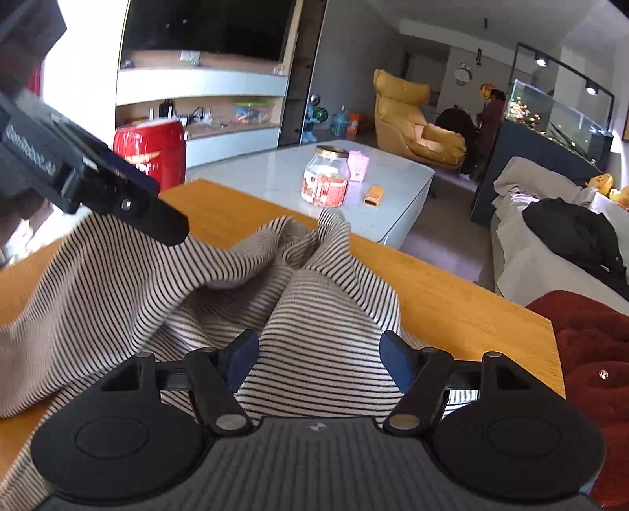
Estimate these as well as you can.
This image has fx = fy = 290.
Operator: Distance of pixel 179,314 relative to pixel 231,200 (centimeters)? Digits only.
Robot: 28.1
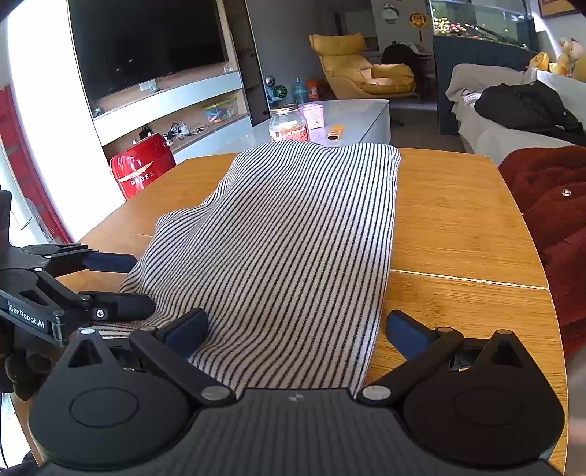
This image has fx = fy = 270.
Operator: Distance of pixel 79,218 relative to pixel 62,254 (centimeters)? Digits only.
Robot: 177.6
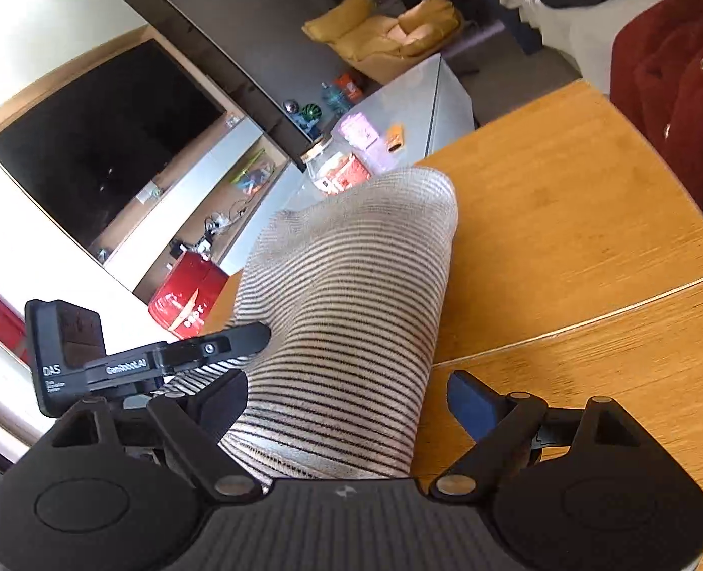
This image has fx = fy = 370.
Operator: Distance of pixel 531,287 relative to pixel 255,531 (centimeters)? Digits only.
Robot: 18.7
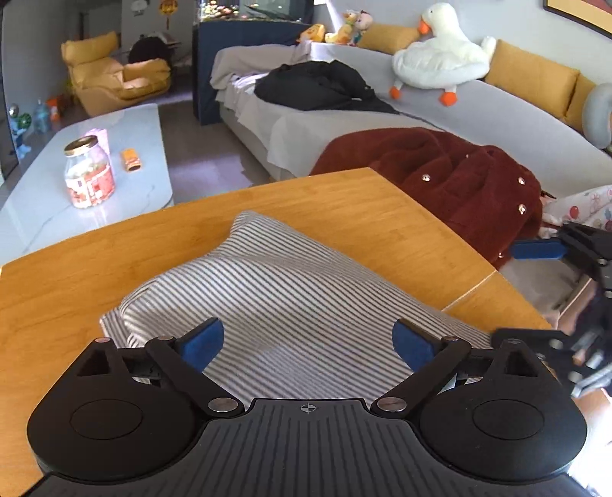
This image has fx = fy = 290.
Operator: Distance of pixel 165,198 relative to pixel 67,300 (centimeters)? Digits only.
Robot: 38.6
